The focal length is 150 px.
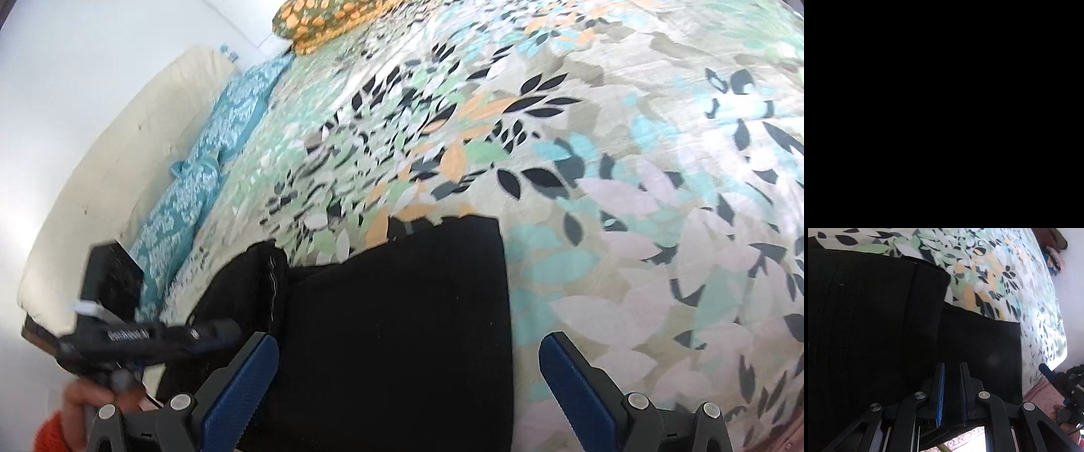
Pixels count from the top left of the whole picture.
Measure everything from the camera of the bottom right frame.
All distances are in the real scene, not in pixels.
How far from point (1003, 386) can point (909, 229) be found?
13.61 inches

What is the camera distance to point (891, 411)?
7.4 cm

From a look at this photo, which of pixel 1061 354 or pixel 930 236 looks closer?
pixel 930 236

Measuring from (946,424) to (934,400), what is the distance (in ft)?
0.433

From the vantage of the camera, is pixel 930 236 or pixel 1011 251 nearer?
pixel 930 236

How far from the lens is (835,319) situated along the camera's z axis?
113mm

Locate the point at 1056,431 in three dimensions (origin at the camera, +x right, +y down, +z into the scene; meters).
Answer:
(0.050, 0.044, 0.042)

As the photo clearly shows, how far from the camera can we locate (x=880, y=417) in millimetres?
65

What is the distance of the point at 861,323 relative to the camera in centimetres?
12.9

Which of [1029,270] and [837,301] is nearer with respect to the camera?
[837,301]

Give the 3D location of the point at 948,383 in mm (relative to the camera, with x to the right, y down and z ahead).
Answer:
(3, 58, 188)

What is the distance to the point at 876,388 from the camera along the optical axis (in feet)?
0.445

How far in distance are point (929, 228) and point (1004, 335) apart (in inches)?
10.56

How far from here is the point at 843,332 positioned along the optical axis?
0.119 m

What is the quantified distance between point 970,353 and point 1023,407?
15.2 centimetres

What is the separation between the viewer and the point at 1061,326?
65.7 centimetres

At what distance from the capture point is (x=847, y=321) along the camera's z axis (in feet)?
0.396
